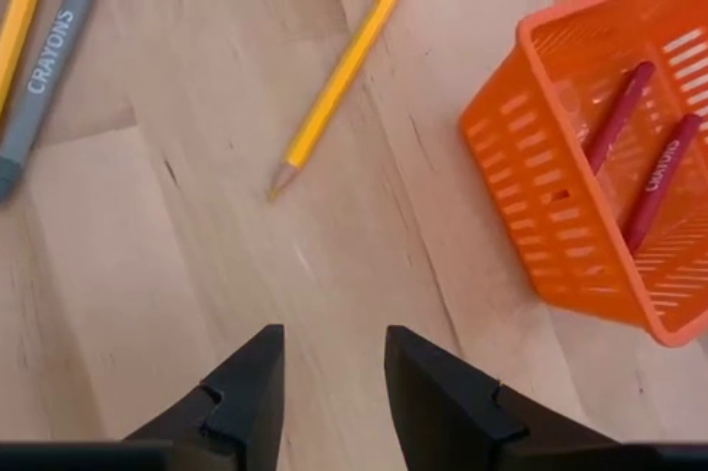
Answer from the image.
Is the red crayon near column 682, row 136 to the left of the fingers? Answer yes or no.
No.

Which way — right or left — should the gripper move to back off from the orange bin near column 666, row 291?
Left.

Toward the orange bin near column 666, row 291 in the image: is the red crayon near column 682, row 136 moved up or down?
Down.

